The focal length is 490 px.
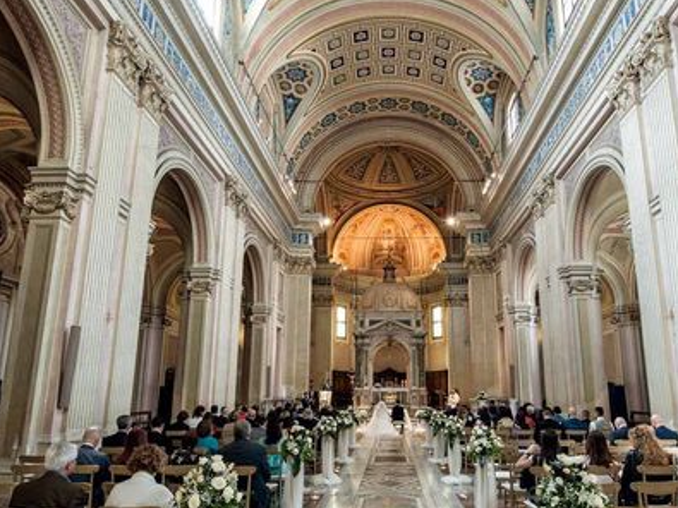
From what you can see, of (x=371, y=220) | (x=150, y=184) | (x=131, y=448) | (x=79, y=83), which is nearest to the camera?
(x=131, y=448)

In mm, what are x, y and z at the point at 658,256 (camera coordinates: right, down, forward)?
(5130, 47, 7399)

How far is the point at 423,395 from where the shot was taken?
2551cm

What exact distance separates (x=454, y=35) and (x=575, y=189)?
26.0 feet

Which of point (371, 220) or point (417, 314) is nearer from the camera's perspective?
point (417, 314)

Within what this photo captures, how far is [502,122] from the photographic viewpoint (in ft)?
60.6

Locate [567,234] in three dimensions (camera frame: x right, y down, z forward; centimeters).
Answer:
(568, -47, 1167)

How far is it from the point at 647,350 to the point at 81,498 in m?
7.95

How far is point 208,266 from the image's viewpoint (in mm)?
12259

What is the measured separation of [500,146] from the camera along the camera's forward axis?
18.5 metres

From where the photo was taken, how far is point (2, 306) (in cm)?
1347

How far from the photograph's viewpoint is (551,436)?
487cm

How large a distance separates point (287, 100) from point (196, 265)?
9.61m

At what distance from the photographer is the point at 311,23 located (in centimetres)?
1588

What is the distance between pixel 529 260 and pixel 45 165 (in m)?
14.0

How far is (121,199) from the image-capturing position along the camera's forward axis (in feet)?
26.9

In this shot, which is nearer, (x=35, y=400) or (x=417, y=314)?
(x=35, y=400)

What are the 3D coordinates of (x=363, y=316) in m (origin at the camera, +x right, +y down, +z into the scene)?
(1.49, 3.67, 27.86)

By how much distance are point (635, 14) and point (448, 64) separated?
1051 centimetres

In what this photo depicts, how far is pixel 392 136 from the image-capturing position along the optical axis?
23.2m

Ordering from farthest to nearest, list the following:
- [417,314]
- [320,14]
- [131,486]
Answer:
[417,314]
[320,14]
[131,486]

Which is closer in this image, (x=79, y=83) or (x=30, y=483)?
(x=30, y=483)

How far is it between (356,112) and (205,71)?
11.7m
